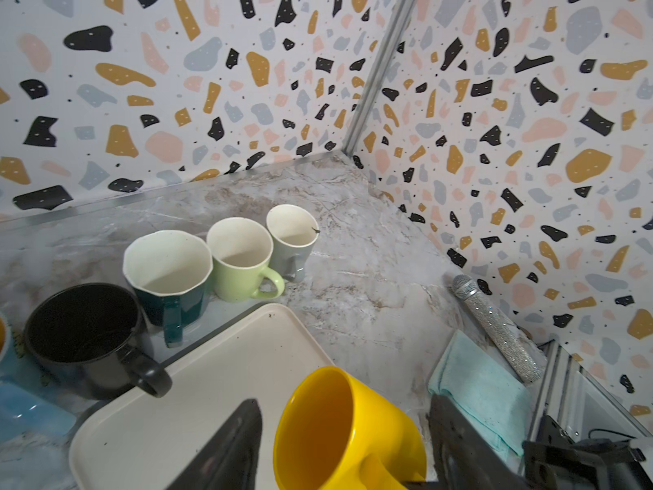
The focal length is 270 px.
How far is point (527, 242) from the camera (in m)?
0.643
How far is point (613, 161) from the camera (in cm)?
51.3
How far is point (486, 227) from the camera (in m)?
0.689
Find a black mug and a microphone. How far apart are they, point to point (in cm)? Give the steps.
Black mug: pixel (87, 334), depth ≈ 30.2 cm
Microphone: pixel (525, 358), depth ≈ 55.0 cm
Difference across the image ≈ 65.2 cm
Depth difference = 55.0 - 30.2 = 24.8 cm
Total distance = √(difference across the image² + depth difference²) = √(65.2² + 24.8²) = 69.8 cm
